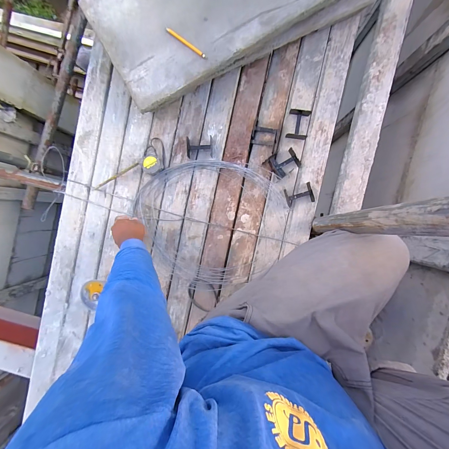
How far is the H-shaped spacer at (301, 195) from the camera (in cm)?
75.5
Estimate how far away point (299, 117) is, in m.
0.741
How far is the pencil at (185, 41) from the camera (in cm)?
66.3
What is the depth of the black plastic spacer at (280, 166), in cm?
75.2
